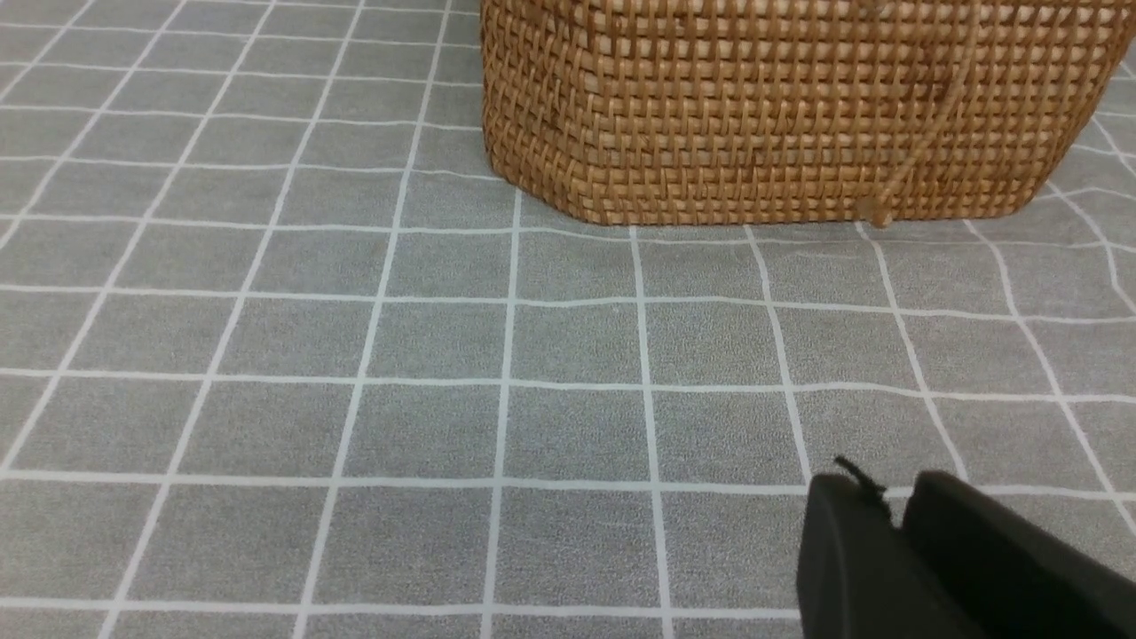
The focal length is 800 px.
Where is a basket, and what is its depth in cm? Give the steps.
Position in the image: (781, 106)
Endpoints: (483, 113), (1092, 113)
Size in pixels = 1092 - 483 = 609 px
Real size ≈ 23.0 cm
Depth = focal length × real size / size in pixels = 800 × 23.0 / 609 = 30.2 cm
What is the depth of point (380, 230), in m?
0.304
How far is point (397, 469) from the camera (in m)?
0.228
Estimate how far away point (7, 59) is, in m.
0.379
